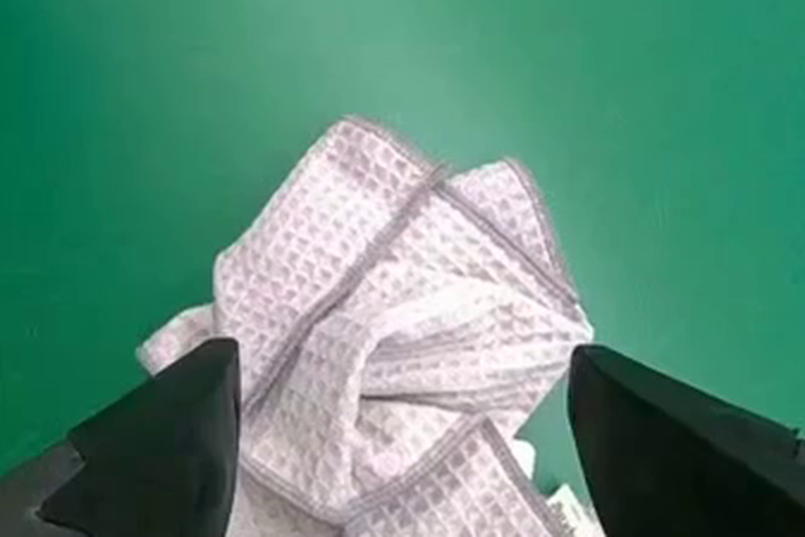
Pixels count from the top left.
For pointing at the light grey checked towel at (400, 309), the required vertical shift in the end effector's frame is down.
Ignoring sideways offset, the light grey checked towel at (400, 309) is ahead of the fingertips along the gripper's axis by 0.153 metres.
